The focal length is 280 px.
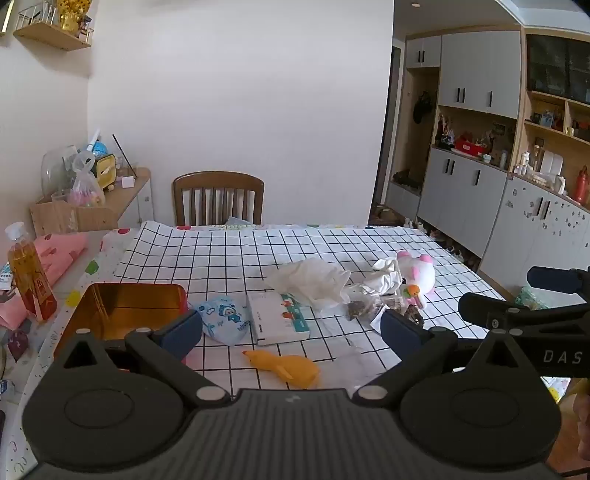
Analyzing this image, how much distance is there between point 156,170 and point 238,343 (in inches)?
45.60

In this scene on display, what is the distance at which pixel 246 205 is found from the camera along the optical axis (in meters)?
1.34

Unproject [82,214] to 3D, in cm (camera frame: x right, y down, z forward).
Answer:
(-64.1, -9.7, 66.2)

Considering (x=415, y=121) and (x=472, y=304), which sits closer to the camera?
(x=472, y=304)

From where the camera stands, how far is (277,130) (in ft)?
4.38

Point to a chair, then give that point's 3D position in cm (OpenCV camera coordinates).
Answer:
[219, 199], at (-37.2, -23.9, 136.1)

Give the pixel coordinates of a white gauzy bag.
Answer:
[313, 282]

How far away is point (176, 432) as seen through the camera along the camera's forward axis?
0.04m

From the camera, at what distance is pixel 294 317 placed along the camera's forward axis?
447 mm

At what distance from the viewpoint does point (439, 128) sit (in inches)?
95.49

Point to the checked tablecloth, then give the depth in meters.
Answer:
(240, 251), 0.671 meters

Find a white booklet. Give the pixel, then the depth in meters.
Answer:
(277, 319), 0.438 meters

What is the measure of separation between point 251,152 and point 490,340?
1.41 metres

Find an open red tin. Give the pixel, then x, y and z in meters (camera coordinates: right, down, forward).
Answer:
[122,310], at (-0.305, 0.114, 0.420)

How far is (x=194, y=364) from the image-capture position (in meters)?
0.36

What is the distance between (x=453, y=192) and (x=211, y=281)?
2514 mm

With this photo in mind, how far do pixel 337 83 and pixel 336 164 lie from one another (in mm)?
467

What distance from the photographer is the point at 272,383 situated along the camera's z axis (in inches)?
13.73

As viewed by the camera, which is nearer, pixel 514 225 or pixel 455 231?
pixel 514 225

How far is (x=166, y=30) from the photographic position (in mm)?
920

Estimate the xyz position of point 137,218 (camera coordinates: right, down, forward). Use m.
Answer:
(-0.621, -0.111, 0.984)

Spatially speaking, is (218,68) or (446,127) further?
(446,127)

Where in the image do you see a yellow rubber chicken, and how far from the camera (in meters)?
[288, 367], 0.350 meters
